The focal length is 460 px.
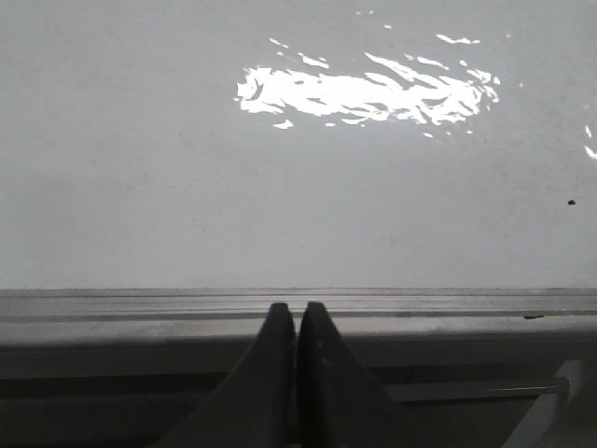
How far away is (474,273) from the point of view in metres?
0.193

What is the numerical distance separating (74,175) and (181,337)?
0.072m

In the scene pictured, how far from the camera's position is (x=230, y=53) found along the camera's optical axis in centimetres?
19.2

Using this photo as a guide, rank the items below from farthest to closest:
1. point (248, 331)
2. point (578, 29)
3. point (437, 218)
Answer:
point (578, 29) > point (437, 218) > point (248, 331)

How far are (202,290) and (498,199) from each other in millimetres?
131

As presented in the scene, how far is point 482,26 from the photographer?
8.51 inches

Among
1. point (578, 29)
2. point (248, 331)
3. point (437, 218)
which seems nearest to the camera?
point (248, 331)

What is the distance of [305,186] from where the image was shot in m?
0.188

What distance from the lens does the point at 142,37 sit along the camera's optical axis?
0.186 m

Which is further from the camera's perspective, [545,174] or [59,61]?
[545,174]

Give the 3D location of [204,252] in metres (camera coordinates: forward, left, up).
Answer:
(0.176, 0.036, -0.018)

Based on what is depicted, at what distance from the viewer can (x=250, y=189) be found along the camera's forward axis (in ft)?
0.601

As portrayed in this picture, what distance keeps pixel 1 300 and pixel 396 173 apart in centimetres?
15.5

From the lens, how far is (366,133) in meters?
0.197

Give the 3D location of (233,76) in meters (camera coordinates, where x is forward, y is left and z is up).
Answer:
(0.191, 0.027, 0.053)

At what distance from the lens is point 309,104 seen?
19.5cm

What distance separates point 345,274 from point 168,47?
11.6 cm

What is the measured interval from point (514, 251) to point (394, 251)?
5.4cm

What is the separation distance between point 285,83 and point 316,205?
0.054m

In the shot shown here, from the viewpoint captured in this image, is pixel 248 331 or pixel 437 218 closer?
pixel 248 331

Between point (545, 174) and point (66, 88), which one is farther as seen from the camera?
point (545, 174)

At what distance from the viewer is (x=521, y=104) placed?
0.213m

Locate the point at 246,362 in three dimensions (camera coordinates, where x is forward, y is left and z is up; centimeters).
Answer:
(8.4, 0.9, -2.8)
